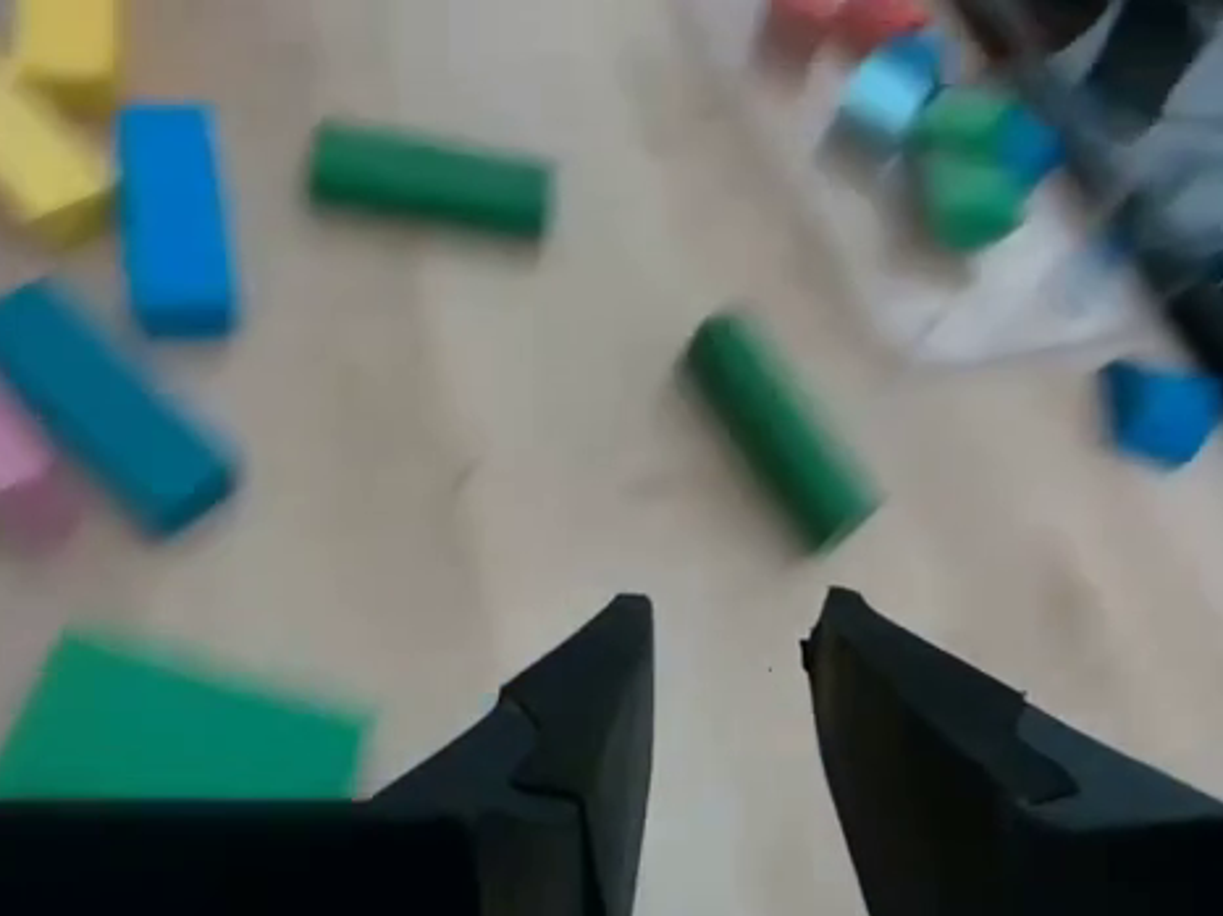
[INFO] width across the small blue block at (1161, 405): 3.9 cm
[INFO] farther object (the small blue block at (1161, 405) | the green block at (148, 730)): The small blue block
